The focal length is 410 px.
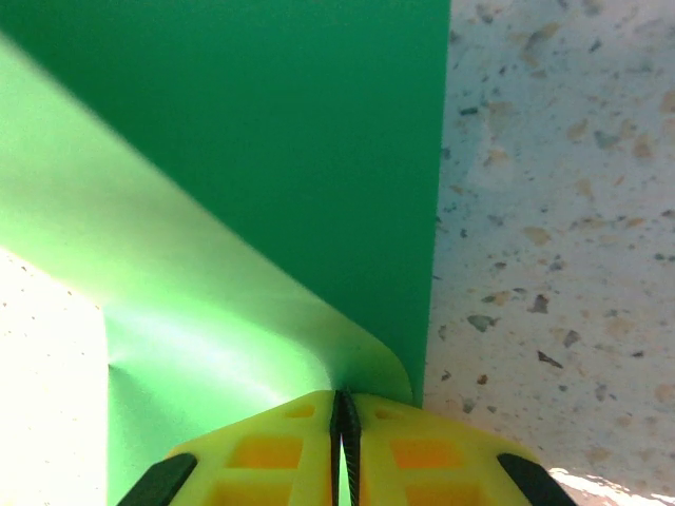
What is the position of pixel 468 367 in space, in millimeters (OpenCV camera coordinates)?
(24, 20, 75)

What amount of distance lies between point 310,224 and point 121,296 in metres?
0.065

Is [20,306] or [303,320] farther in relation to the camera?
[20,306]

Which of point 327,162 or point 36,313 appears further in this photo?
point 36,313

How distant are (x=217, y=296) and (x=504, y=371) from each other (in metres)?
0.061

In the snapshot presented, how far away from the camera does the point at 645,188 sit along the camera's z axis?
0.174ft

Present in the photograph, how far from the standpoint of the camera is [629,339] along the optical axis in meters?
0.061

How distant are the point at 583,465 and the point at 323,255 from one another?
0.059 m

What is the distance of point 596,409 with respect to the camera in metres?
0.067

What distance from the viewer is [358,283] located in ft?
0.252

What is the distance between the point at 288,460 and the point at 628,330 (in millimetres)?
56

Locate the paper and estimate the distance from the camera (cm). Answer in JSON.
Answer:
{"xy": [264, 127], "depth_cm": 7.0}

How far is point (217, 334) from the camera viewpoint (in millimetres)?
99

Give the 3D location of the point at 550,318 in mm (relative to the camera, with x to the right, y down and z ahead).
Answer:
(33, 10, 65)

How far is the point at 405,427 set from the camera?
71 millimetres

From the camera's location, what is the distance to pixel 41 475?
0.686 ft

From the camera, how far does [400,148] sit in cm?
6.4

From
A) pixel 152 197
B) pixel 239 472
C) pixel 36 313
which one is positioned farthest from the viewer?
pixel 36 313
